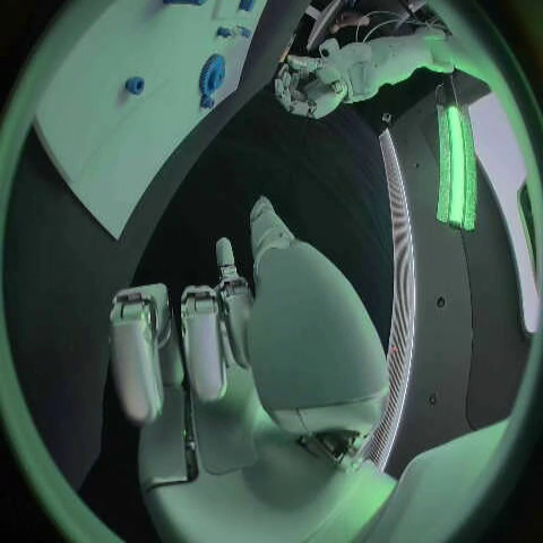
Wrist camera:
The depth of pixel [186, 118] is 19 cm.
